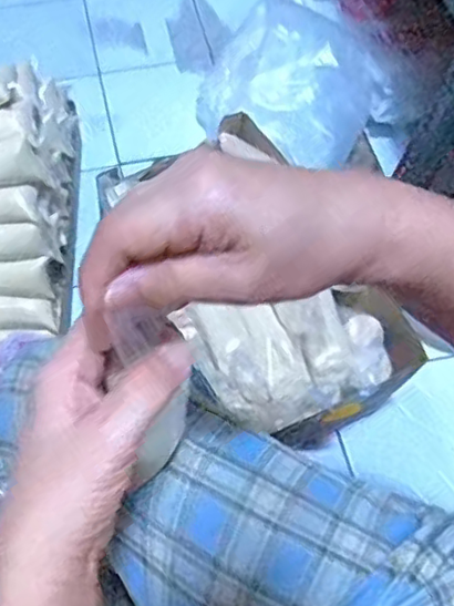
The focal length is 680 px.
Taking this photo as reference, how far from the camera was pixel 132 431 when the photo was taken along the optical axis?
11.36 inches

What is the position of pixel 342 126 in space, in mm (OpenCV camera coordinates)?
(167, -265, 1024)

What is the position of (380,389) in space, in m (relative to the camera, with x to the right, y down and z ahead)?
(0.152, 0.085, 0.742)

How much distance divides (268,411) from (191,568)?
314mm

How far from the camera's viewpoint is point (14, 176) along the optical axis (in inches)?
30.36

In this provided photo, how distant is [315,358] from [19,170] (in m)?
0.396

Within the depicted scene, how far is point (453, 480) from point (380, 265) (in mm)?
706

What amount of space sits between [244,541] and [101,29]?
979mm

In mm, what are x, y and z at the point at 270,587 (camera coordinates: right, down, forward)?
(23, 168, 433)

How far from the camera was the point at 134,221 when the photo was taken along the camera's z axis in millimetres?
253

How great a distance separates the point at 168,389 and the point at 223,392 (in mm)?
446

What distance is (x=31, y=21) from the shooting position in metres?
1.143

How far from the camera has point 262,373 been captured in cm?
74.7

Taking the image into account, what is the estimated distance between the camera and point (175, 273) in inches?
10.41

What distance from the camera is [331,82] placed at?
1.000 meters

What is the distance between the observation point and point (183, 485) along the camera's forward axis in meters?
0.445

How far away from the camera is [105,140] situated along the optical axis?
1080 millimetres
